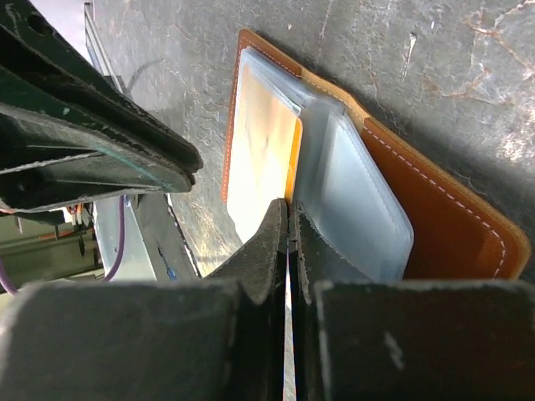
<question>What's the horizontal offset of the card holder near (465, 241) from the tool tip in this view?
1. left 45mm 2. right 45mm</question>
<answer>2. right 45mm</answer>
